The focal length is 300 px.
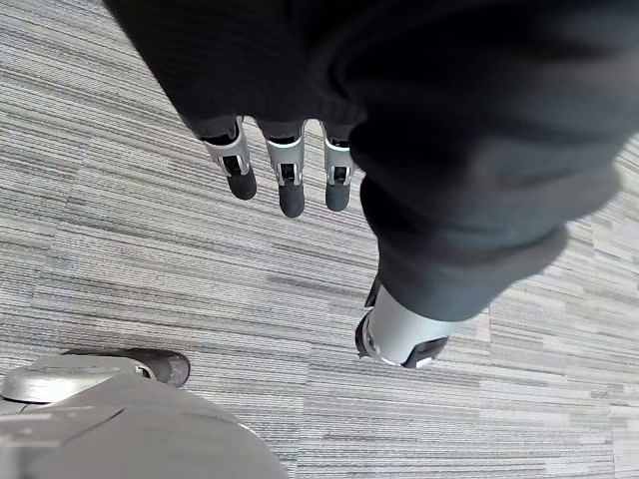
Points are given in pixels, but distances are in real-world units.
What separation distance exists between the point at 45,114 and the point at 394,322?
0.666 metres

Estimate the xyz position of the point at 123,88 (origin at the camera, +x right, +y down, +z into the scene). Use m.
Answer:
(-0.362, -0.284, 0.535)

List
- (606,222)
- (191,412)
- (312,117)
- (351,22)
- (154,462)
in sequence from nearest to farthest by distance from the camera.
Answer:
(351,22) → (312,117) → (154,462) → (191,412) → (606,222)

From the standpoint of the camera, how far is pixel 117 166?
51.5 centimetres

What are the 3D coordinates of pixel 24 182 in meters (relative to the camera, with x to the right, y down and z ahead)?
(-0.476, -0.105, 0.471)

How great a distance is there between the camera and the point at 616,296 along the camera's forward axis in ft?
3.070

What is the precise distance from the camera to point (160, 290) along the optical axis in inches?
20.21

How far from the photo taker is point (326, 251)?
0.627 metres

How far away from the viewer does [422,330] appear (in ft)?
0.345

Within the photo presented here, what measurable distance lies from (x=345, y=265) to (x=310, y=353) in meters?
0.190

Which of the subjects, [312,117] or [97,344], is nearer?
[312,117]

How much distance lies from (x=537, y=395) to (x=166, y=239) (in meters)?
0.944

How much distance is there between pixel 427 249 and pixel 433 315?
0.108 ft

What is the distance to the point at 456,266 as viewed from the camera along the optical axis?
7.3 cm

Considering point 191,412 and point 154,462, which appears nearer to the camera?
point 154,462

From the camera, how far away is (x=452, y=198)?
0.058m

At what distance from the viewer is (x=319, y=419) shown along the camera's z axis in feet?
1.887

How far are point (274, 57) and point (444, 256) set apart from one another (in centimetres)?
5.8

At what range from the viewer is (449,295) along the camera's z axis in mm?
84

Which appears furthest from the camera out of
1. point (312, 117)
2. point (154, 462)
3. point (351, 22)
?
point (154, 462)

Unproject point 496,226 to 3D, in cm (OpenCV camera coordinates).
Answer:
(3.5, -0.5, 6.2)

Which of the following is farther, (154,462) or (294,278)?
(294,278)

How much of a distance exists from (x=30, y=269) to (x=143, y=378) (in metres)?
0.423
